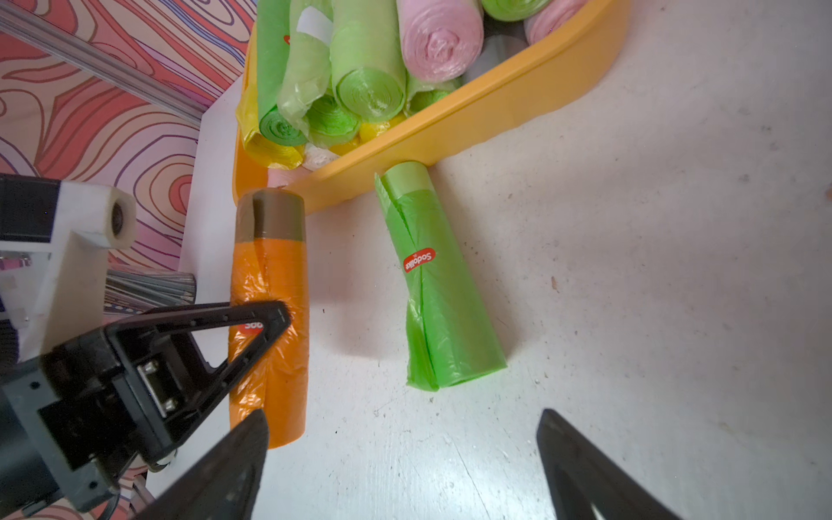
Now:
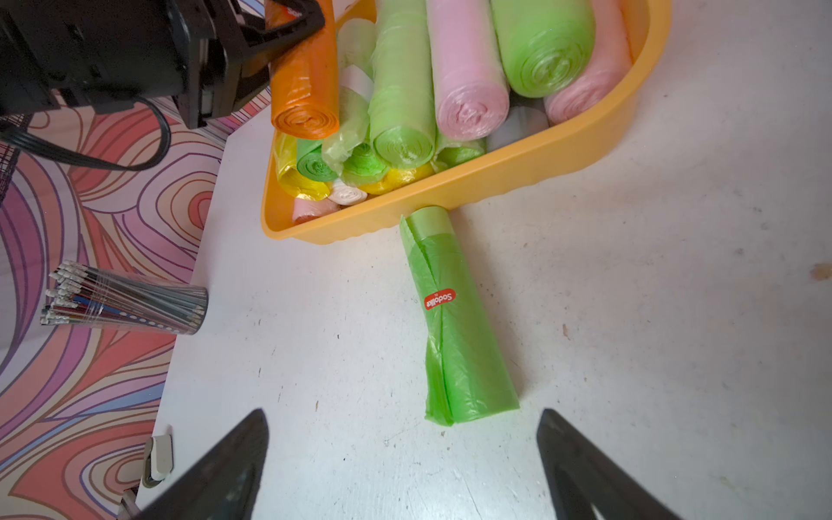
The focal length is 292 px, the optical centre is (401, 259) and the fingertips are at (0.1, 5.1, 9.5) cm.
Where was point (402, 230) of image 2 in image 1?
[377, 190]
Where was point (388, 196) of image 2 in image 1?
[356, 152]
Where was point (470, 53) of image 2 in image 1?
out of view
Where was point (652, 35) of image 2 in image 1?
out of view
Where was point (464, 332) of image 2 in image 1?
[445, 292]
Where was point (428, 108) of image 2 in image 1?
[394, 45]
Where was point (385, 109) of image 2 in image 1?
[344, 50]
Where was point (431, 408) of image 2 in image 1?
[412, 374]
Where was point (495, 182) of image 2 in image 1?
[472, 126]
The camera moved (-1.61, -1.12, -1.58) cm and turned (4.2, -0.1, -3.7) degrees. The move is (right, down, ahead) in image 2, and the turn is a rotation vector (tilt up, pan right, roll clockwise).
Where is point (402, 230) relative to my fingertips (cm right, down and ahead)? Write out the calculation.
Match in image 1: (377, 190)
Lens distortion: small
Without the rotation = (377, 190) rotated by (-4.2, 0.1, 3.7) degrees = (382, 211)
Shift in x = 382 - 402 = -20 px
Pixels from centre = 382 - 401 = -19 px
Depth = (focal length * move right - pixels from centre * move ahead) / shift = (292 * (-1.61) - (-19) * (-1.58)) / (-20) = (-470.12 - 30.02) / (-20) = -500.14 / (-20) = 25.0 cm
Right of the camera = (x - centre x) * depth / focal length = (402 - 401) * 25.0 / 292 = 0.1 cm
Down from the camera = (y - centre y) * depth / focal length = (230 - 259) * 25.0 / 292 = -2.5 cm
Offset = (right, down, depth) - fingertips = (0.1, -2.5, 25.0) - (0.1, 5.1, 9.5) = (0.0, -7.6, 15.5) cm
Between the fingers? no
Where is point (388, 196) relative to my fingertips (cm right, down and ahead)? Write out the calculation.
Match in image 1: (356, 152)
Lens distortion: small
Without the rotation = (356, 152) rotated by (-4.2, 0.1, 3.7) degrees = (364, 173)
Shift in x = 364 - 388 = -24 px
Pixels from centre = 364 - 401 = -37 px
Depth = (focal length * move right - pixels from centre * move ahead) / shift = (292 * (-1.61) - (-37) * (-1.58)) / (-24) = (-470.12 - 58.46) / (-24) = -528.58 / (-24) = 22.0 cm
Right of the camera ≈ -1.0 cm
Down from the camera ≈ -4.5 cm
Offset = (right, down, depth) - fingertips = (-1.0, -4.5, 22.0) - (0.1, 5.1, 9.5) = (-1.1, -9.6, 12.5) cm
Between the fingers? no
